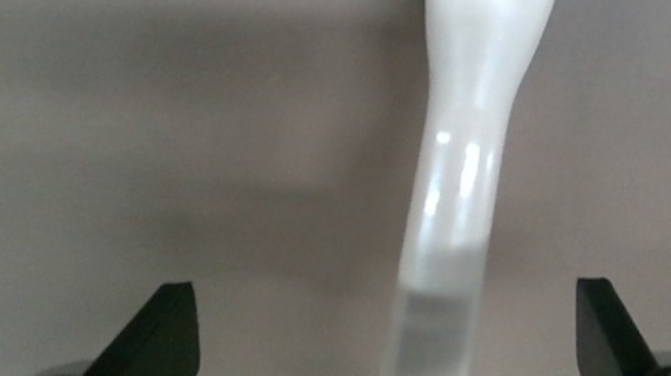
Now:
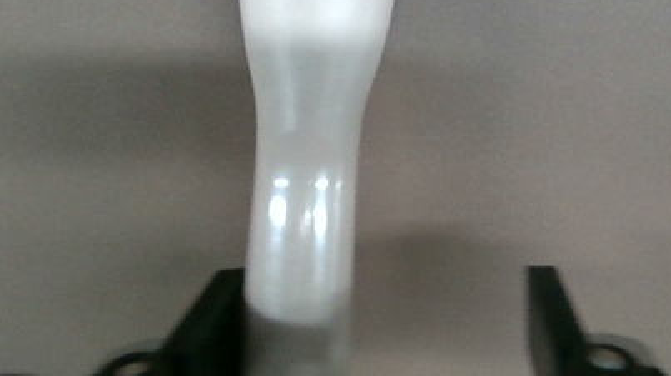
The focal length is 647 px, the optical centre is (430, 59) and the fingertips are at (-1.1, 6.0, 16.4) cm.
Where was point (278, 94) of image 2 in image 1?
[452, 70]
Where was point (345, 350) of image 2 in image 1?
[477, 297]
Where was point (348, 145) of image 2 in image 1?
[503, 121]
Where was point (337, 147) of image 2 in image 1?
[495, 122]
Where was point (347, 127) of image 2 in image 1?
[504, 104]
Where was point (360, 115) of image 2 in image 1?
[514, 94]
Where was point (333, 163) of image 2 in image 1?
[490, 137]
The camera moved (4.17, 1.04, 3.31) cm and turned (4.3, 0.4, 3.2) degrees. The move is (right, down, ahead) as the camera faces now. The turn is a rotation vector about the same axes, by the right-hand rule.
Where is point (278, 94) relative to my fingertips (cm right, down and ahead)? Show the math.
Same point in image 1: (452, 70)
Lens distortion: small
Without the rotation = (452, 70) rotated by (-4.3, -0.4, -3.2) degrees = (450, 118)
Parallax in x = 450 - 278 = 172 px
Pixels from centre = 450 - 430 = 20 px
Depth = (focal length * move right - pixels from centre * move ahead) / parallax = (647 * 4.17 - 20 * 3.31) / 172 = (2697.99 - 66.2) / 172 = 2631.79 / 172 = 15.3 cm
Right of the camera = (x - centre x) * depth / focal length = (278 - 430) * 15.3 / 647 = -3.6 cm
Down from the camera = (y - centre y) * depth / focal length = (94 - 59) * 15.3 / 647 = 0.8 cm
Offset = (right, down, depth) - fingertips = (-3.6, 0.8, 15.3) - (-1.1, 6.0, 16.4) = (-2.5, -5.2, -1.1) cm
Between the fingers? no
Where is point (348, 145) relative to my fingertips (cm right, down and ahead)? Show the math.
Same point in image 1: (503, 121)
Lens distortion: small
Without the rotation = (503, 121) rotated by (-4.3, -0.4, -3.2) degrees = (504, 166)
Parallax in x = 504 - 348 = 156 px
Pixels from centre = 504 - 430 = 74 px
Depth = (focal length * move right - pixels from centre * move ahead) / parallax = (647 * 4.17 - 74 * 3.31) / 156 = (2697.99 - 244.94) / 156 = 2453.05 / 156 = 15.7 cm
Right of the camera = (x - centre x) * depth / focal length = (348 - 430) * 15.7 / 647 = -2.0 cm
Down from the camera = (y - centre y) * depth / focal length = (145 - 59) * 15.7 / 647 = 2.1 cm
Offset = (right, down, depth) - fingertips = (-2.0, 2.1, 15.7) - (-1.1, 6.0, 16.4) = (-0.9, -3.9, -0.7) cm
Between the fingers? no
